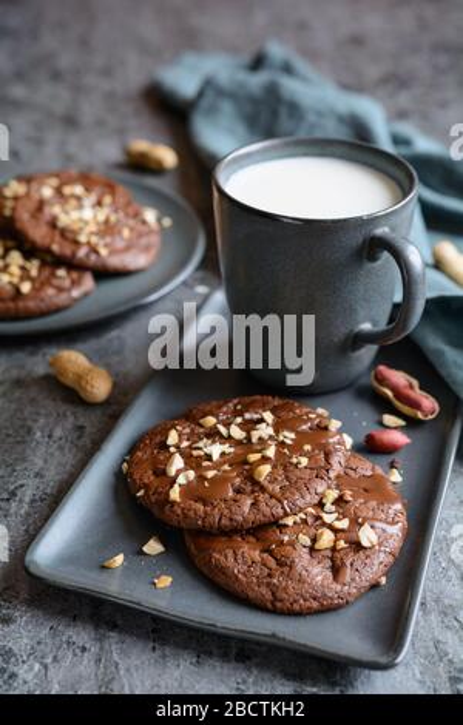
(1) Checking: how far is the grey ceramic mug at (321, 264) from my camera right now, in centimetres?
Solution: 59.0 cm, roughly.
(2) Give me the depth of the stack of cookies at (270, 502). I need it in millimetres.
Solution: I'd estimate 535 mm.
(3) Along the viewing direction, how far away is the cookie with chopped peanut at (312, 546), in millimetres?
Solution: About 531 mm.
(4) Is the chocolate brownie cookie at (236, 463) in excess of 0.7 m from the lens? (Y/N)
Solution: N
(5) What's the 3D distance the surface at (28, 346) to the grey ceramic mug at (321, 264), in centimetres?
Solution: It comes to 17.6 cm.
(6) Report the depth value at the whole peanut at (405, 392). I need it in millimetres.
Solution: Roughly 617 mm.
